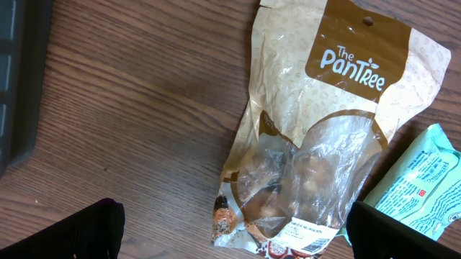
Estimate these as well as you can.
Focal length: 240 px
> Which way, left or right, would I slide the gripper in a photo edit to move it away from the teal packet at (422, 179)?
left
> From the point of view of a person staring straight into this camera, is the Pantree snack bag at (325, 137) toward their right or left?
left
